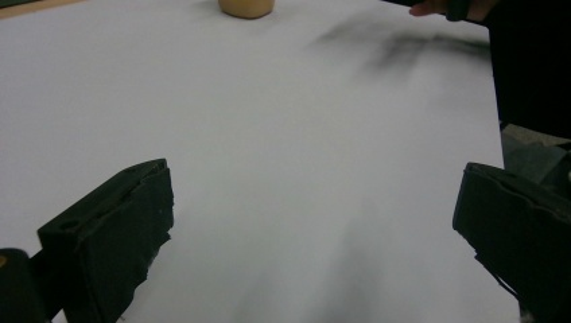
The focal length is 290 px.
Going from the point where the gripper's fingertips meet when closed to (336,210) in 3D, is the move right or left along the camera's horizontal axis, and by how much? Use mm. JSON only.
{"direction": "right", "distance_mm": 20}

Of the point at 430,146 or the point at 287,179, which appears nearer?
the point at 287,179

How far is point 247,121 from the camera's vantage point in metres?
0.227

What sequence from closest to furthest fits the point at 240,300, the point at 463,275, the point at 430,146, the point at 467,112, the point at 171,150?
the point at 240,300, the point at 463,275, the point at 171,150, the point at 430,146, the point at 467,112

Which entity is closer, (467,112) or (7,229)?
(7,229)

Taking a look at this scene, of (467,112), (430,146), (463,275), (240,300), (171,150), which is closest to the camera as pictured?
(240,300)

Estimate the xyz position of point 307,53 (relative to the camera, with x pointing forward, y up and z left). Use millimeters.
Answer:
(333, 124, -25)

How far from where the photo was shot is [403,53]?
0.365 meters

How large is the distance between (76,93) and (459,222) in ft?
0.889

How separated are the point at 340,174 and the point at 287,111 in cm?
7.8

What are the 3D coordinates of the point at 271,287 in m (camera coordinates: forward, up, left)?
(0.136, -0.059, 0.007)

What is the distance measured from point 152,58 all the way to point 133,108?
87mm

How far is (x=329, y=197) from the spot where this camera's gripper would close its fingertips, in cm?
7.0

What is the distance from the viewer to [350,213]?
0.173m

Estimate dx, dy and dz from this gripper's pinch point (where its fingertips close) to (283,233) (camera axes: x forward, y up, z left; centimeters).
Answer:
(4.4, -3.1, 1.1)

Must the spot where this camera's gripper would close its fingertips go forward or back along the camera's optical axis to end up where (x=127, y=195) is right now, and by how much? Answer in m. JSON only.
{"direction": "back", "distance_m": 0.042}

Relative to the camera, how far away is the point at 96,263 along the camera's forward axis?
59 mm

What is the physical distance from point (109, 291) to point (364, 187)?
0.508 feet

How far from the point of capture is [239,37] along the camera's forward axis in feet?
1.136

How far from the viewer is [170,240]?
0.148 metres

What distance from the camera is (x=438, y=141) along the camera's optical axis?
9.26 inches

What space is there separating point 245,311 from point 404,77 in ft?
0.935

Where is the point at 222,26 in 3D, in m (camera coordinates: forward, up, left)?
(0.366, 0.171, 0.079)

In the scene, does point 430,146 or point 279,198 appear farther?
point 430,146

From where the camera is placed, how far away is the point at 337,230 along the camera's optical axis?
0.163 metres

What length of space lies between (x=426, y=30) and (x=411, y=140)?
0.996 ft

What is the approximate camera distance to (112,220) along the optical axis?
2.52 inches
